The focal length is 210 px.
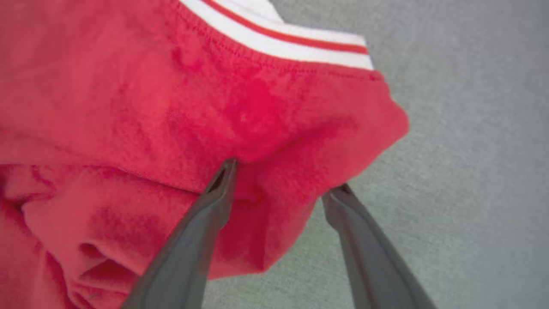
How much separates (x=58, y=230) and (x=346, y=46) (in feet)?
0.577

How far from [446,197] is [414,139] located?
0.047m

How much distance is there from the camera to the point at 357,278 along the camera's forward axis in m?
0.064

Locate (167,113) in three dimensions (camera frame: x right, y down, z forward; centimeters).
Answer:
(-5.2, -1.9, 10.4)

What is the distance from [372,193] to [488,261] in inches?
4.58

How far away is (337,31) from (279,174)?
88 mm

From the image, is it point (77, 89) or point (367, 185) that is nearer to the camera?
point (77, 89)

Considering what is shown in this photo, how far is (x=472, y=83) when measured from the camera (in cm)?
13.2

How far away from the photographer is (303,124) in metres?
0.105

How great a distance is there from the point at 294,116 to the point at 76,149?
10.9cm

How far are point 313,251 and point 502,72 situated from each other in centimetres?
17.7

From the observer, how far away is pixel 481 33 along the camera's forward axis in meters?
0.132

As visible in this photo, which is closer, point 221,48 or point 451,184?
point 221,48

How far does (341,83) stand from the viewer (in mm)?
106

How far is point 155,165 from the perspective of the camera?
0.103m

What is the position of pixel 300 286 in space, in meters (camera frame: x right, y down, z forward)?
(0.017, 0.085, 0.131)

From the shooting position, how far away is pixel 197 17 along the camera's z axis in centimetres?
10.6

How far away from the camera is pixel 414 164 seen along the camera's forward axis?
0.429 feet

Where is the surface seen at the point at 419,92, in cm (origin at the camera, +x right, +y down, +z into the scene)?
(9.0, -3.7, 12.7)

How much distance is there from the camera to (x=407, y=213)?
13.3cm
